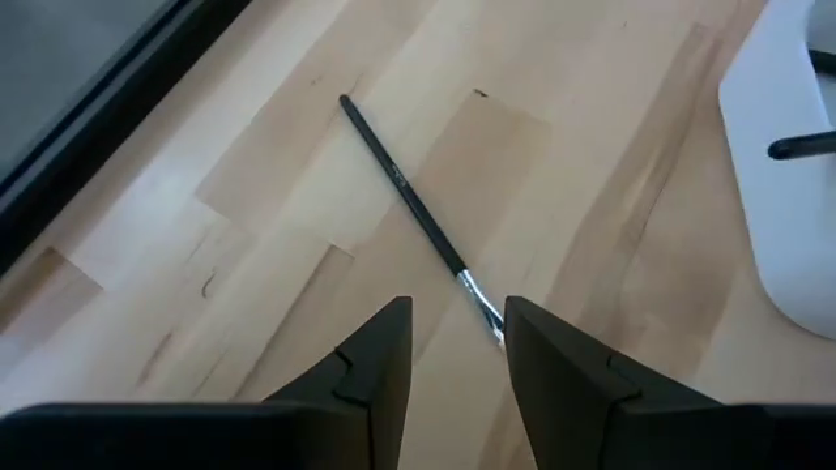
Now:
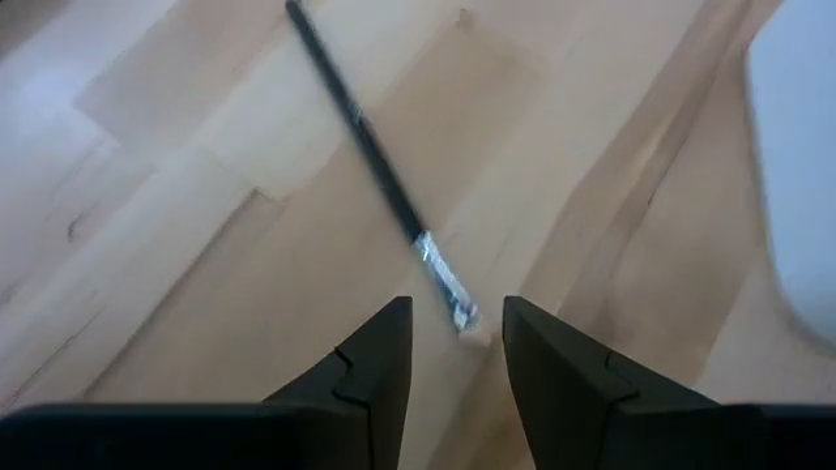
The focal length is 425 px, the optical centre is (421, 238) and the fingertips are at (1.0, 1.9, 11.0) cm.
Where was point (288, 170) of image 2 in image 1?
[354, 228]
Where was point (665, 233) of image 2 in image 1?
[662, 246]
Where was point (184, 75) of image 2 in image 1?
[270, 163]
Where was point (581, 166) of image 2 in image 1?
[586, 200]
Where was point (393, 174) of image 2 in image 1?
[436, 223]
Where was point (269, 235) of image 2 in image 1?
[346, 280]
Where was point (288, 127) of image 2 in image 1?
[350, 195]
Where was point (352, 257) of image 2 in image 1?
[409, 292]
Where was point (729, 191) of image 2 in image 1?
[713, 207]
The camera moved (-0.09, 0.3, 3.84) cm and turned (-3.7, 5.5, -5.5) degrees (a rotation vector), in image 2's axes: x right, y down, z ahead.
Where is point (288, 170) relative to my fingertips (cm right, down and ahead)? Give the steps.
Same point in image 1: (354, 228)
Lens distortion: small
With the camera's turn undone = (354, 228) rotated by (3.7, -5.5, 5.5) degrees = (314, 191)
Shift in x = 314 - 288 = 26 px
Pixels from centre = 314 - 421 = -107 px
Depth = (focal length × move right - pixels from centre × move ahead) / shift = (425 × (-0.09) - (-107) × 3.84) / 26 = (-38.25 - (-410.88)) / 26 = 372.63 / 26 = 14.3 cm
Right of the camera = (x - centre x) × depth / focal length = (288 - 421) × 14.3 / 425 = -4.5 cm
Down from the camera = (y - centre y) × depth / focal length = (170 - 238) × 14.3 / 425 = -2.3 cm
From the fingertips = (right, down, depth) - fingertips = (-4.5, -2.3, 14.3) - (1.0, 1.9, 11.0) = (-5.5, -4.2, 3.3) cm
Is that point where the fingertips would close? no
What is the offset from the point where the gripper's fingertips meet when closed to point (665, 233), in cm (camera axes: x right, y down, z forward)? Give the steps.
Same point in image 1: (662, 246)
Lens distortion: small
With the camera's turn undone = (662, 246) rotated by (3.7, -5.5, 5.5) degrees = (610, 239)
Shift in x = 610 - 665 = -55 px
Pixels from centre = 610 - 421 = 189 px
Depth = (focal length × move right - pixels from centre × move ahead) / shift = (425 × (-0.09) - 189 × 3.84) / (-55) = (-38.25 - 725.76) / (-55) = -764.01 / (-55) = 13.9 cm
Right of the camera = (x - centre x) × depth / focal length = (665 - 421) × 13.9 / 425 = 8.0 cm
Down from the camera = (y - centre y) × depth / focal length = (233 - 238) × 13.9 / 425 = -0.2 cm
From the fingertips = (right, down, depth) - fingertips = (8.0, -0.2, 13.9) - (1.0, 1.9, 11.0) = (7.0, -2.1, 2.9) cm
Is that point where the fingertips would close? no
